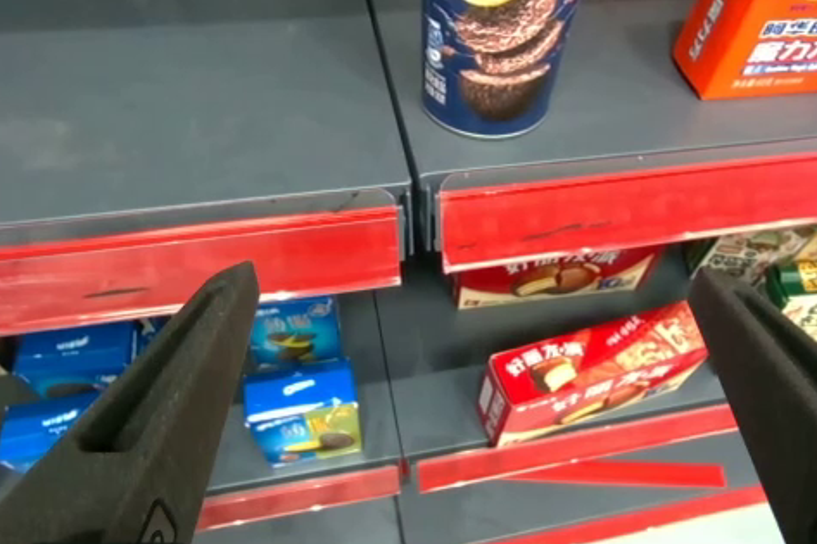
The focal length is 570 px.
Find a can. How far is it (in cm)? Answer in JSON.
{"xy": [493, 30], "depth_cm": 26.0}
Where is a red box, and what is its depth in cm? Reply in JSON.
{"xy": [610, 272], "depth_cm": 73.1}
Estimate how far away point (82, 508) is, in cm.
6.6
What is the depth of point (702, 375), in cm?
69.1
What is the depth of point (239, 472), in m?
0.59
